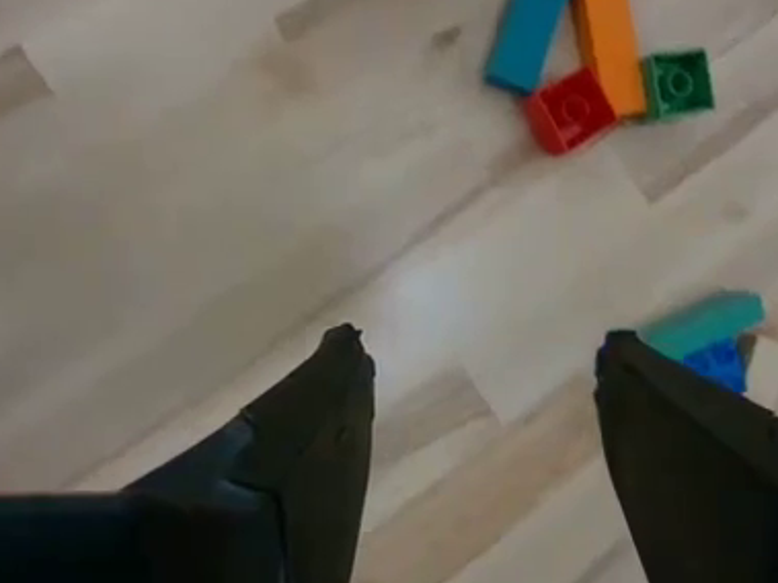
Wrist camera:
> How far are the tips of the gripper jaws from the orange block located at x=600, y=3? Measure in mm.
266 millimeters
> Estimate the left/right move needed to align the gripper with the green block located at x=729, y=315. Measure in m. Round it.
right by 0.14 meters
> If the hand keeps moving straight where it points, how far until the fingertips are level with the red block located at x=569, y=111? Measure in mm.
227 millimeters
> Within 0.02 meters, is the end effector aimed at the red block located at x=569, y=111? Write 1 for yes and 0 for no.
0
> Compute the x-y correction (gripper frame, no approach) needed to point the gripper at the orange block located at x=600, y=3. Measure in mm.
right by 74 millimeters, up by 55 millimeters
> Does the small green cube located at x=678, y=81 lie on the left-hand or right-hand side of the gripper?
right
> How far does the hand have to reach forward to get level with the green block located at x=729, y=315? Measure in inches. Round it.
8 inches
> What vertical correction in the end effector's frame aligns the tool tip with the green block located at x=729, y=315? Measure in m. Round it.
down by 0.09 meters
